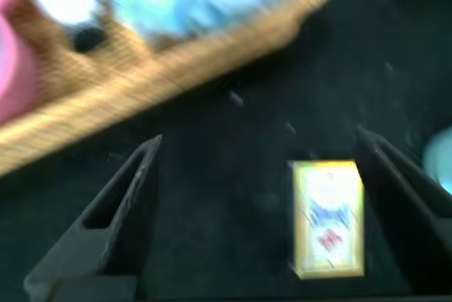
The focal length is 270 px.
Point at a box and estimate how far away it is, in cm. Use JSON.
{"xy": [328, 219], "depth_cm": 23.8}
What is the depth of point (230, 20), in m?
0.178
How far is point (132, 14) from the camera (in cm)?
17.3
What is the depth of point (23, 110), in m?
0.202
